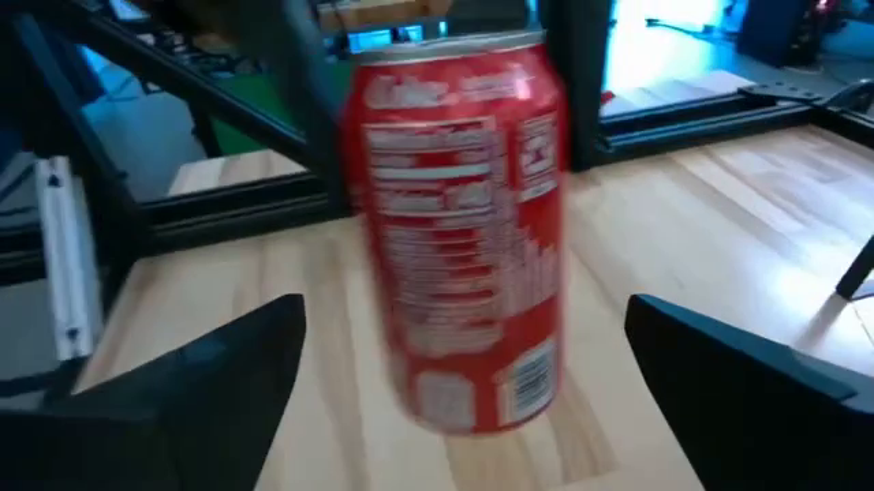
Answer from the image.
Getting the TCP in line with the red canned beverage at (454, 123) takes 1 centimeter to the left and 5 centimeters up.
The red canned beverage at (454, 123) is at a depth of 9 centimeters.
